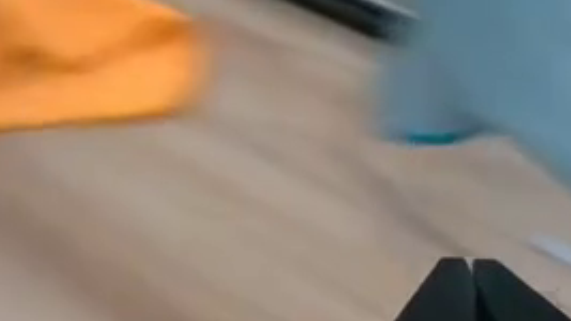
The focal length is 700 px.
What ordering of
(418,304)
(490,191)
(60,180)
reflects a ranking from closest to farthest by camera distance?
(418,304)
(490,191)
(60,180)

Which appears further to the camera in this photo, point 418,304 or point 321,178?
point 321,178

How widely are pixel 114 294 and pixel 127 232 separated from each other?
4.4 centimetres

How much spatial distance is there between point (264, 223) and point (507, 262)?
16.3 centimetres

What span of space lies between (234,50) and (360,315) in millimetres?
243

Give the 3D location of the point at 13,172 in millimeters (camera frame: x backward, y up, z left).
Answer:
(-529, -8, 186)

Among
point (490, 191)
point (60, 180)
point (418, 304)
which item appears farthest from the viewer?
point (60, 180)

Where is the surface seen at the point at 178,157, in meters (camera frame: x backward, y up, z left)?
(-0.513, 0.002, 0.072)

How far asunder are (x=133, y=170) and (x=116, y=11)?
0.139 m

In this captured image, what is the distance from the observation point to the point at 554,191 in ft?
1.463

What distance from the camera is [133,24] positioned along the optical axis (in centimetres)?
56.8

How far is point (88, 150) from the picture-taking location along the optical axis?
52.9 cm

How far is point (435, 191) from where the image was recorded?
46.2 centimetres

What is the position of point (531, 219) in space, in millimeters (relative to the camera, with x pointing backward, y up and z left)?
(-438, -39, -163)

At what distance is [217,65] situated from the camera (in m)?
0.556

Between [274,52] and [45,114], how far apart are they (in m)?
0.173

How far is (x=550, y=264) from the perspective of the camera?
1.376 feet

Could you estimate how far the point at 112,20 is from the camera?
0.572 m

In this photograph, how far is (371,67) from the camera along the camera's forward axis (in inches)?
20.92

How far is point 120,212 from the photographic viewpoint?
49.6cm

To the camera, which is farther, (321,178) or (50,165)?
(50,165)

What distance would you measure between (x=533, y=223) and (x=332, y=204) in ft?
0.443
